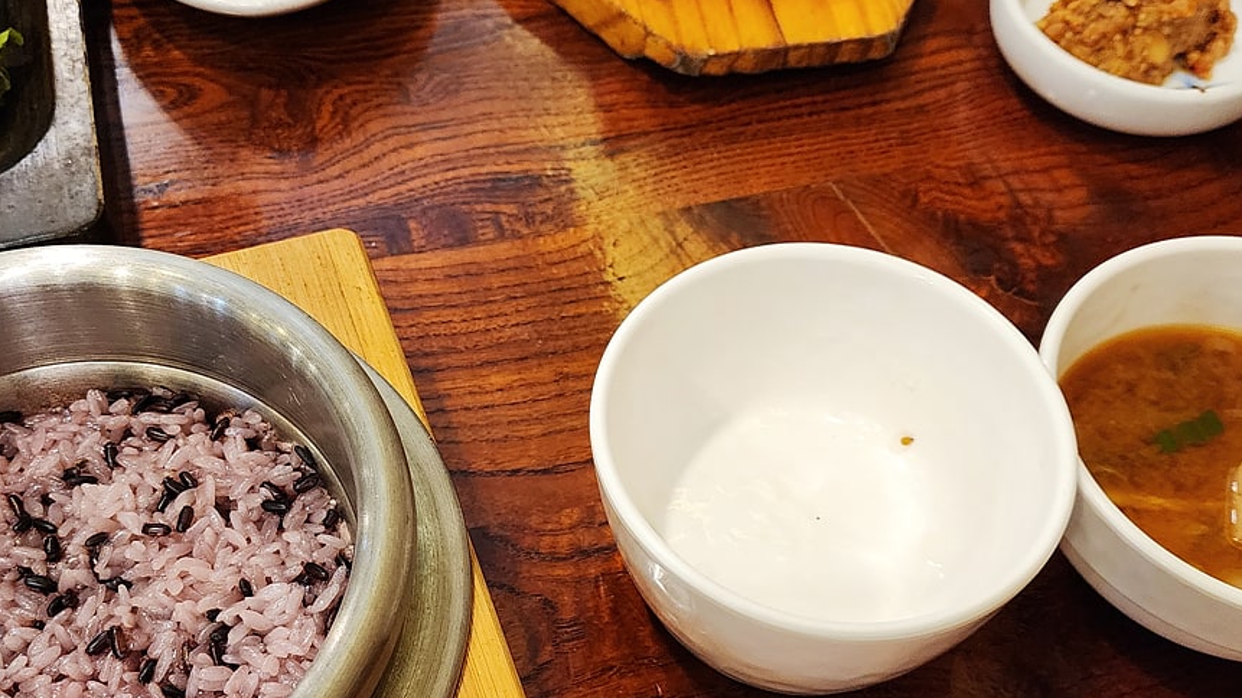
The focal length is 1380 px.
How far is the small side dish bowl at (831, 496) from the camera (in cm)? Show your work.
Edges: (594, 465), (1078, 465)
Physical span ≈ 11.9 cm
Span in pixels = 1078 - 594 = 484 px
Distance from the camera = focal length · physical span / span in pixels = 1380 · 11.9 / 484 = 33.9 cm
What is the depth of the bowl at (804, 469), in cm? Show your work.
Edges: (594, 463), (1078, 463)
Physical span ≈ 12.0 cm
Span in pixels = 1078 - 594 = 484 px
Distance from the camera = focal length · physical span / span in pixels = 1380 · 12.0 / 484 = 34.2 cm
